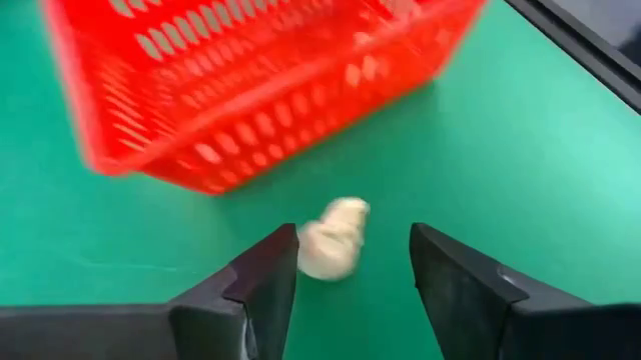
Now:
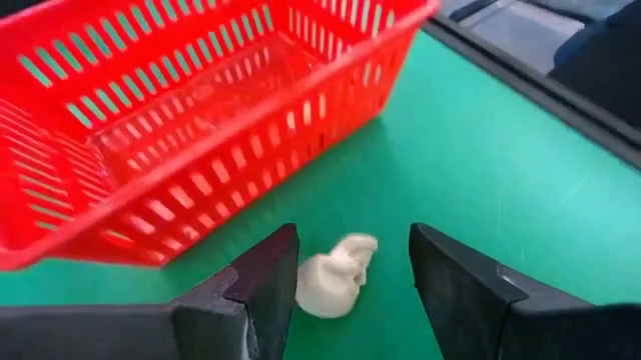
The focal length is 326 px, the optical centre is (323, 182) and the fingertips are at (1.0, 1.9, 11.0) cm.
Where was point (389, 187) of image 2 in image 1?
[431, 158]
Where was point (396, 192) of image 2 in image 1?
[437, 163]
